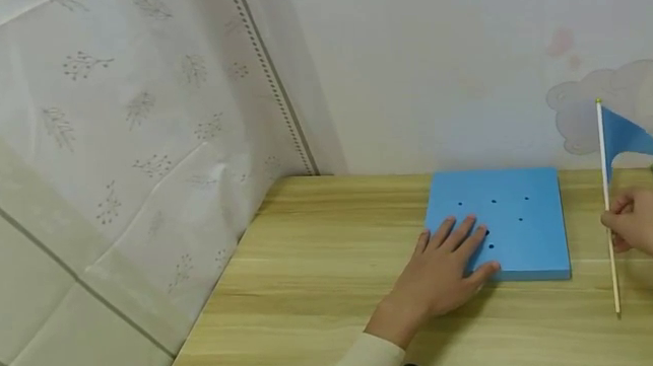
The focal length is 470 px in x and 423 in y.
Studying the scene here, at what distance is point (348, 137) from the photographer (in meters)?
0.774

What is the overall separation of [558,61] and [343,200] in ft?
1.394

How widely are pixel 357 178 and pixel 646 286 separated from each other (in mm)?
487

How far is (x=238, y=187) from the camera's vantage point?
30.77 inches

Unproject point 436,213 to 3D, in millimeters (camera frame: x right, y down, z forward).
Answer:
(158, 52, 699)

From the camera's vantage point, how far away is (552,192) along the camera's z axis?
26.08 inches

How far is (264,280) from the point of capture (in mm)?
744

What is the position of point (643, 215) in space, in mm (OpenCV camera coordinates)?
(337, 46, 457)

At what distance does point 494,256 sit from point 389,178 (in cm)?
26.3

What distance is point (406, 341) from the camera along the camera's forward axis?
0.513 metres

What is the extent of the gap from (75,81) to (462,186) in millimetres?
497

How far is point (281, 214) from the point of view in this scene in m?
0.839

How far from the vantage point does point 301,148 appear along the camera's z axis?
2.771 feet

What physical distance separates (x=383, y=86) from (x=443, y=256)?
271 millimetres

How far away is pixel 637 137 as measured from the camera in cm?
59.1

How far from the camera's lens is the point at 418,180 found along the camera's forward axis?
2.591 feet

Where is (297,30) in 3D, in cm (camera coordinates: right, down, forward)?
(-4.0, -22.0, 63.4)
